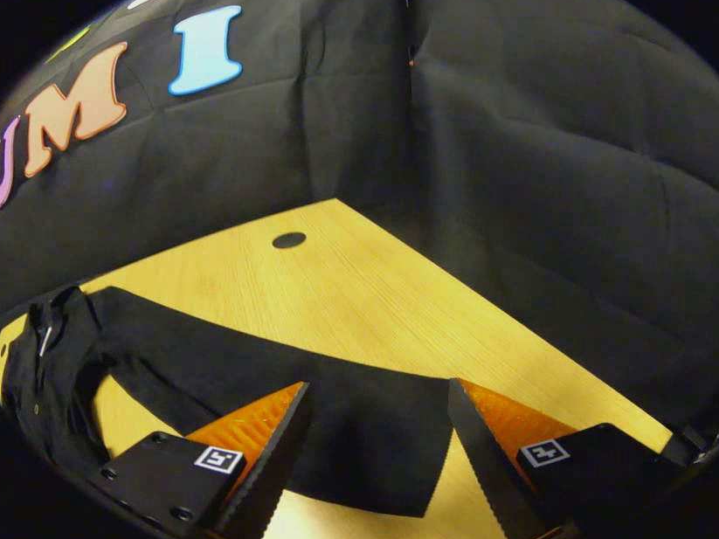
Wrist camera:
(1) Where along the depth axis is point [178, 231], counting from the camera? Answer in inches.
Solution: 21.4
(2) I want to know how far point [535, 99] is from the camera. Answer in inches.
Solution: 16.9
(3) Which one's further back, point [396, 165] or the light wooden table at [360, 296]?
Solution: point [396, 165]
(4) I need to know: is point [556, 440] nearer the camera than point [414, 182] is?
Solution: Yes.
